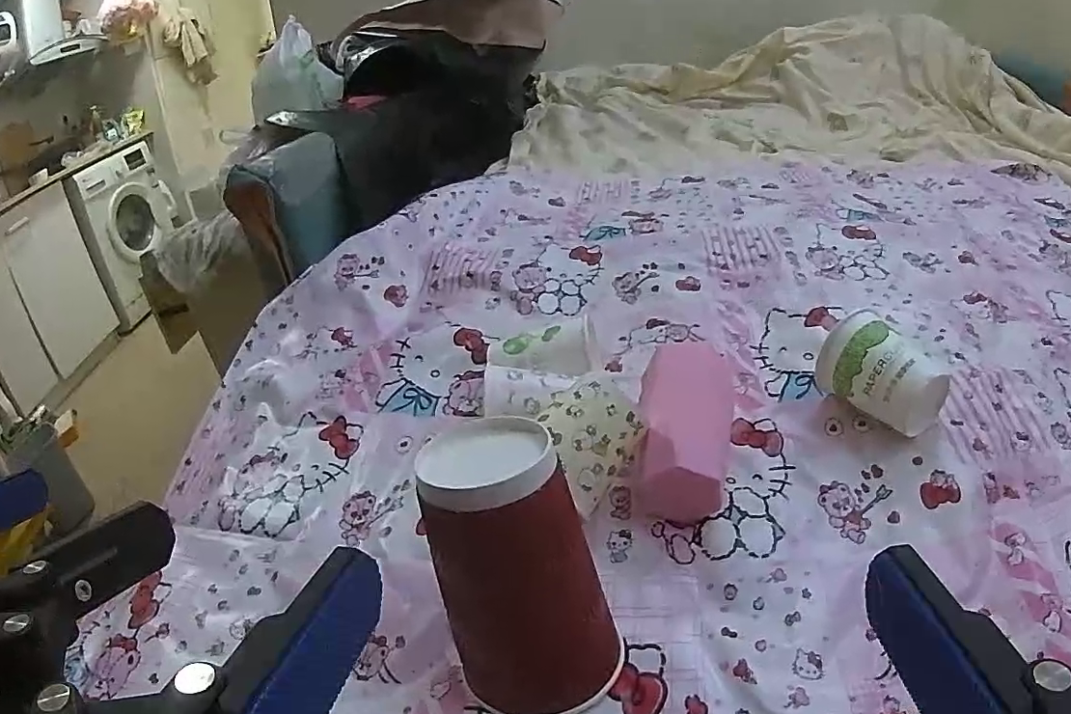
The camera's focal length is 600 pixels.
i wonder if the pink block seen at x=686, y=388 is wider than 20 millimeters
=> Yes
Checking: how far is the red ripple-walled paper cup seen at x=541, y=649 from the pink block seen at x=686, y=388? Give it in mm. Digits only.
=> 203
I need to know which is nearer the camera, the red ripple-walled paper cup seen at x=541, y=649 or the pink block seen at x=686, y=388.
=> red ripple-walled paper cup
